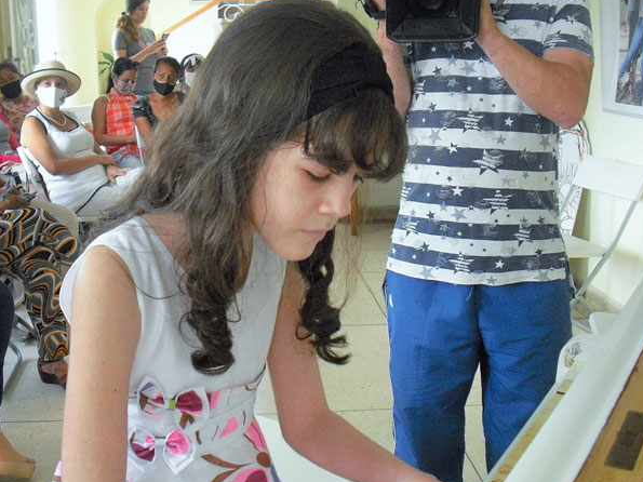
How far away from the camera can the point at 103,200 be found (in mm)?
4063

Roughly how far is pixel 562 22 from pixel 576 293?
2354mm

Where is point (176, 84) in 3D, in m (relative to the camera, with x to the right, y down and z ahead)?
(-1.05, -1.13, 5.24)

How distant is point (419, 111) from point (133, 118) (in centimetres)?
409

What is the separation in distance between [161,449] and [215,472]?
0.27 ft

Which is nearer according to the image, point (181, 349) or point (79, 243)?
point (181, 349)

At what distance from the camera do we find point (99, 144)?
5.34 metres

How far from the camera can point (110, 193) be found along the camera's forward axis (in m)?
4.07

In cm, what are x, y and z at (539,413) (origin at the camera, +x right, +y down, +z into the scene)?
(29, 23, 96)

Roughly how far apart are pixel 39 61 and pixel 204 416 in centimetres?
886

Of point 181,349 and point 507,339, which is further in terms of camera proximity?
point 507,339

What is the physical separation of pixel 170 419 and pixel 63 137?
335cm

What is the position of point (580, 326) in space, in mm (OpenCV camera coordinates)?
(1188, 394, 3344)

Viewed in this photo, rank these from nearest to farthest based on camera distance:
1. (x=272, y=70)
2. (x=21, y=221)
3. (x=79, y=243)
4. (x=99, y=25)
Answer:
1. (x=272, y=70)
2. (x=21, y=221)
3. (x=79, y=243)
4. (x=99, y=25)

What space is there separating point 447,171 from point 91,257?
75 centimetres

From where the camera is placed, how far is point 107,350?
822 mm

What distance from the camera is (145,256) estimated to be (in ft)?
3.08

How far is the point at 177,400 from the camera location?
985 millimetres

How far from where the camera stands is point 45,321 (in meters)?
2.89

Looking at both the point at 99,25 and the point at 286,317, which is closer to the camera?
the point at 286,317

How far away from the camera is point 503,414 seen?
57.3 inches

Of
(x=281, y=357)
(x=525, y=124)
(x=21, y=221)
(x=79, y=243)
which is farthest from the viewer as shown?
(x=79, y=243)

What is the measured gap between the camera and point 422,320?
1434 millimetres
